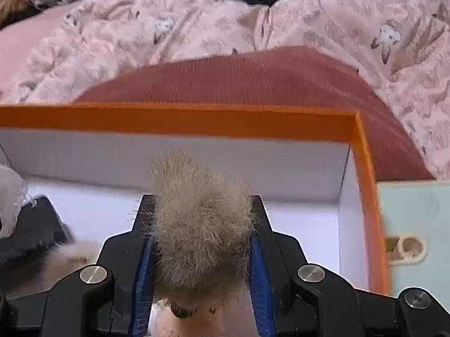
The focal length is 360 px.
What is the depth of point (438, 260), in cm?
15.4
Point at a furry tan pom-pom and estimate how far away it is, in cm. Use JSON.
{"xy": [201, 229], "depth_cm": 9.4}
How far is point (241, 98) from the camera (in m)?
0.270
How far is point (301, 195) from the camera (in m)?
0.199
